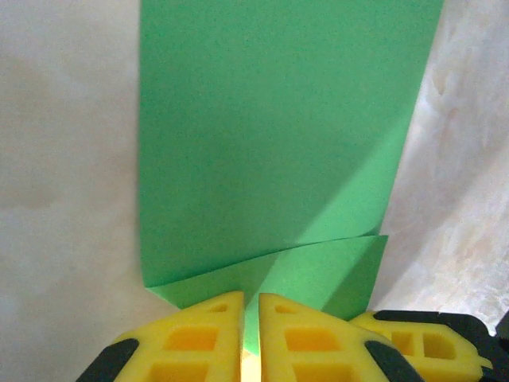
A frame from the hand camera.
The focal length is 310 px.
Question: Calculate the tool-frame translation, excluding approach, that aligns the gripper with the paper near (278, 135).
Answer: Shift 7 mm to the right and 49 mm up.

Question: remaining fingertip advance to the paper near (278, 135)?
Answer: The paper near (278, 135) is 15 mm ahead.

